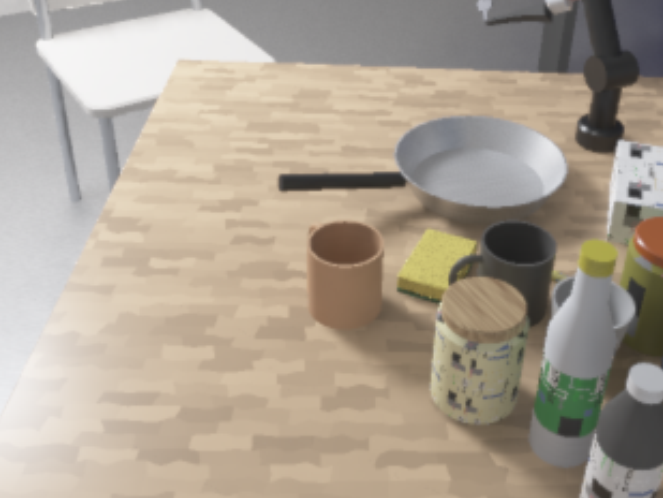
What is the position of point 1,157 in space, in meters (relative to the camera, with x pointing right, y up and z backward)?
(-0.926, 0.262, -2.502)

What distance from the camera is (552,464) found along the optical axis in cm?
81.8

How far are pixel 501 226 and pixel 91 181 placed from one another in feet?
5.49

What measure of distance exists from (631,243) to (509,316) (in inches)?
7.59

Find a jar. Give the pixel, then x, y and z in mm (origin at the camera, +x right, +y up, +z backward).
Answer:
[661,277], at (336, -30, -858)

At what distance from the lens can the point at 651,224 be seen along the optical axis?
0.89 meters

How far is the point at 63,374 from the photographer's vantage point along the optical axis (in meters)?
0.92

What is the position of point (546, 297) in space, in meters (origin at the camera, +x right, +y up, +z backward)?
(0.239, -0.054, -0.953)

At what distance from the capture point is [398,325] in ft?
3.18

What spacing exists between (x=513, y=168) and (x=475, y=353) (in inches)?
19.40

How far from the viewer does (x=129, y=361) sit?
93.1 cm

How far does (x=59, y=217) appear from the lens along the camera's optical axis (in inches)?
89.44

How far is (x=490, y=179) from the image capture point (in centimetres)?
119.8

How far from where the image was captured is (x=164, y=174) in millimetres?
1213
